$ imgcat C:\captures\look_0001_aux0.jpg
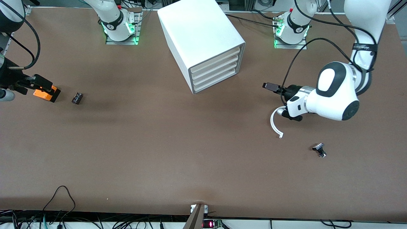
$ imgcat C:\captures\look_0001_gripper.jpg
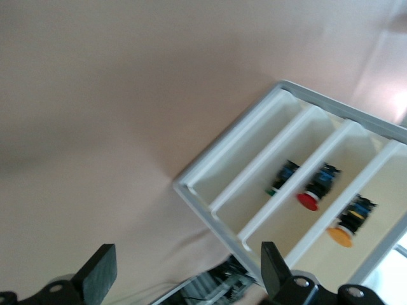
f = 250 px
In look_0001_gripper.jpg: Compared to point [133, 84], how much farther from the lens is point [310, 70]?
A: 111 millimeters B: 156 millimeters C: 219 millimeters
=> C: 219 millimeters
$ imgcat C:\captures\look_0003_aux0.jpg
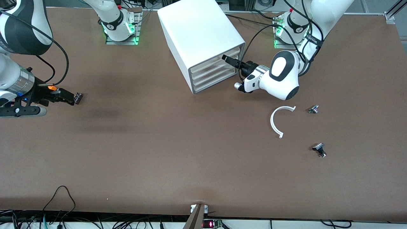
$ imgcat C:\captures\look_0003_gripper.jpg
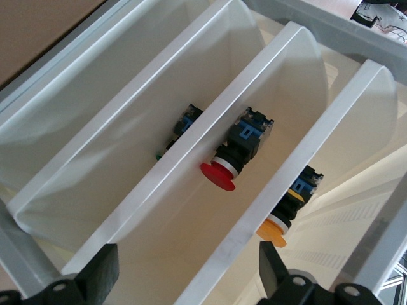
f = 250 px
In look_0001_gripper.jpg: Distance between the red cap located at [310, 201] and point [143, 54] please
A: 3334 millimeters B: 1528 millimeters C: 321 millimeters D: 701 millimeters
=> C: 321 millimeters
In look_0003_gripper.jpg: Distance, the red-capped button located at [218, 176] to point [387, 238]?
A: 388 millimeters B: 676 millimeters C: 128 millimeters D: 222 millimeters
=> C: 128 millimeters
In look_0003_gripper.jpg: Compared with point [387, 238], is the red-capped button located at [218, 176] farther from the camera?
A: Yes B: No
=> A: Yes
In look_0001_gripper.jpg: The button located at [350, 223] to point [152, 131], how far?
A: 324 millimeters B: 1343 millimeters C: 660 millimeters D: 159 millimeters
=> A: 324 millimeters
